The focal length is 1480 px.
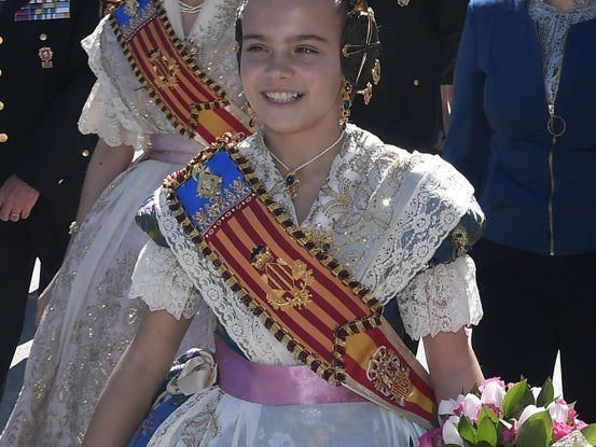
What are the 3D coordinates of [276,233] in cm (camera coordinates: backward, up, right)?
(-284, -2, -4)

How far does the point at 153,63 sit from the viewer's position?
179 inches

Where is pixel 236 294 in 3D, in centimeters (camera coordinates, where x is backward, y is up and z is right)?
(-284, -14, -12)

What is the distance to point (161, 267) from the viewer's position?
2.89 metres

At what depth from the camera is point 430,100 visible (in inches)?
250

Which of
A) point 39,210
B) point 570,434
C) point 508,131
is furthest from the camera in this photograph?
point 39,210

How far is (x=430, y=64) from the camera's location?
6359 mm

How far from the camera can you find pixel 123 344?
14.1 ft

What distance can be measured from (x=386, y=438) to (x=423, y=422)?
0.40 feet

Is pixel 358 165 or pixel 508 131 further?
pixel 508 131

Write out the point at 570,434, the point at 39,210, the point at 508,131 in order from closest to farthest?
the point at 570,434 < the point at 508,131 < the point at 39,210

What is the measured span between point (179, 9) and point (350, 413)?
217 centimetres

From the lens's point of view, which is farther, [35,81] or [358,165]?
[35,81]

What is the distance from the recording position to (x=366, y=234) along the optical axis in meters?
2.85

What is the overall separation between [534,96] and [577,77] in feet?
0.41

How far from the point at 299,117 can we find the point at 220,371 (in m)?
0.53

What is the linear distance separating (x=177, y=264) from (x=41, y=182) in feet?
6.51

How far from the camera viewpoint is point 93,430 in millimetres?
2900

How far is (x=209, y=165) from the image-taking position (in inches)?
115

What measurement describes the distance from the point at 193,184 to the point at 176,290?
21cm

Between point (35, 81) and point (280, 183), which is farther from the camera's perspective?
point (35, 81)

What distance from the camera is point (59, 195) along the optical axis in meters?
4.90

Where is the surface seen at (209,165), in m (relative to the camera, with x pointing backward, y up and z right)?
(-2.91, 0.11, -0.17)
